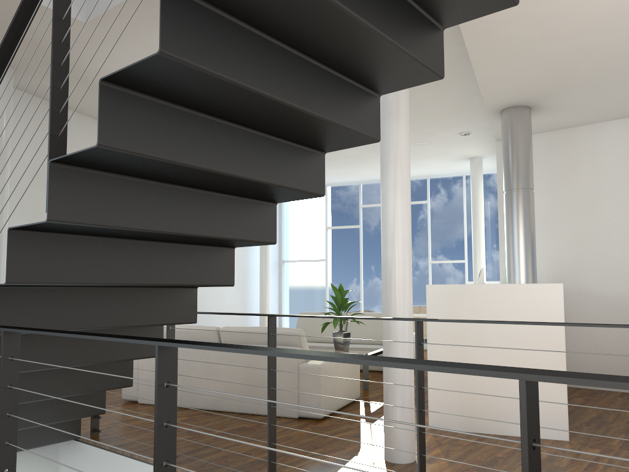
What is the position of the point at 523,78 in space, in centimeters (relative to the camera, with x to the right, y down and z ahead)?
(138, -113, 360)

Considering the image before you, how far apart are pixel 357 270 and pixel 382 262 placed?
5.43m

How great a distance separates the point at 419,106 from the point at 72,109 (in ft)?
9.93

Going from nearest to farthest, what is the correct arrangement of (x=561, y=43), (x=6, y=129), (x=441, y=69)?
(x=441, y=69) → (x=561, y=43) → (x=6, y=129)

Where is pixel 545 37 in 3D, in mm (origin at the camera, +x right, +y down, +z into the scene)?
(1276, -1175, 3013)

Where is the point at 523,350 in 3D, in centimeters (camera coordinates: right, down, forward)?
(116, 56, 303)

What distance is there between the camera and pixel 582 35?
9.82 ft

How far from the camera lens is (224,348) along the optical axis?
92 cm

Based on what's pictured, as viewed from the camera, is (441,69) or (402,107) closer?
(441,69)

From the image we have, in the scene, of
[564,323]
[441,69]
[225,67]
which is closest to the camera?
[225,67]

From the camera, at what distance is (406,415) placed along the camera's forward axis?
8.41ft

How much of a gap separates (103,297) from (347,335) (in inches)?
118

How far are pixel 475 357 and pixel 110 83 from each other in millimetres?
2497

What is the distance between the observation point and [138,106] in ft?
4.69

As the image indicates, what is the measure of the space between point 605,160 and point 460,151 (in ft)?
6.38

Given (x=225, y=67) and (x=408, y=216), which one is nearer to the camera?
(x=225, y=67)

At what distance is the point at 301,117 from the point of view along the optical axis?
1638mm

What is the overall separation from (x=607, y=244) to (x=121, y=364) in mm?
3831

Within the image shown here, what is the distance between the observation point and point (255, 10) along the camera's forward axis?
1.34 m

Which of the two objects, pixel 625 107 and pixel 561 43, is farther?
pixel 625 107

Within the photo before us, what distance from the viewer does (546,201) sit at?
4766mm

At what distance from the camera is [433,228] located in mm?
7702

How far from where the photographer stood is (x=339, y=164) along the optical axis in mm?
6861
